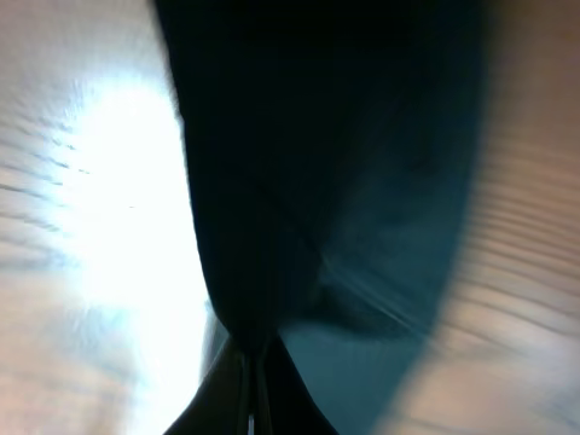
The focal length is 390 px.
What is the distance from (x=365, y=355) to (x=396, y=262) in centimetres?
5.3

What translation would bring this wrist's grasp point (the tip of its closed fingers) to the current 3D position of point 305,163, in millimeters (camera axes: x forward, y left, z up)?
(42, -14, 53)

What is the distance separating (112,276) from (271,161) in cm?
7.8

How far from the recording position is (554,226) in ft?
0.518

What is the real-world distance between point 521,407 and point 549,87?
0.550ft

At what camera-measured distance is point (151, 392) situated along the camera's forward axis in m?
0.185

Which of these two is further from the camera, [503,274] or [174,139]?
[503,274]

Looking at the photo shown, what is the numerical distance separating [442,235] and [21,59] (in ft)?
0.509

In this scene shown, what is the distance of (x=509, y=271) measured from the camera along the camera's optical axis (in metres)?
0.167

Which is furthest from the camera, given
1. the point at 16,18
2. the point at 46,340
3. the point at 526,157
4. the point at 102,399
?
the point at 102,399

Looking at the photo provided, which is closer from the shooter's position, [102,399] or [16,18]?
[16,18]

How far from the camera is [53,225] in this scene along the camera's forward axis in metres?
0.136

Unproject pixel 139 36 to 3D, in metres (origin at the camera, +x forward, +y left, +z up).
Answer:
(0.110, 0.044, 0.053)

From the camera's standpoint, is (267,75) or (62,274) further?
(62,274)

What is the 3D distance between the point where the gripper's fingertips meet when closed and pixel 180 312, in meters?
0.077

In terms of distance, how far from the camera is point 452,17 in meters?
0.117

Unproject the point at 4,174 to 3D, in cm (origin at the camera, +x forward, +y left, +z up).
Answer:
(12.5, 9.8, 1.5)

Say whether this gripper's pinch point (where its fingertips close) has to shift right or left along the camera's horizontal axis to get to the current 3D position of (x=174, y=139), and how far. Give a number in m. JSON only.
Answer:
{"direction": "left", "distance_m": 0.029}

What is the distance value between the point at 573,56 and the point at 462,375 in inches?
5.67

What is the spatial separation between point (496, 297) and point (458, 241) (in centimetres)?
3.7

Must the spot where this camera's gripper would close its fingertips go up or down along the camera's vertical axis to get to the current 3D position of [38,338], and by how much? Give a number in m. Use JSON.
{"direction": "down", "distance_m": 0.019}

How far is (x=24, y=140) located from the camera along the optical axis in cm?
12.1

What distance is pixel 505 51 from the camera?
12.4 centimetres

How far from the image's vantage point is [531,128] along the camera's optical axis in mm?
137

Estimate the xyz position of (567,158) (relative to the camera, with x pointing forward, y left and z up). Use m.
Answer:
(0.144, -0.096, 0.020)

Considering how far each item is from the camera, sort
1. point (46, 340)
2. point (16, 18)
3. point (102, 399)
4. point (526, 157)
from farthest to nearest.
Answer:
point (102, 399) → point (46, 340) → point (526, 157) → point (16, 18)

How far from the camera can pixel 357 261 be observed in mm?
158
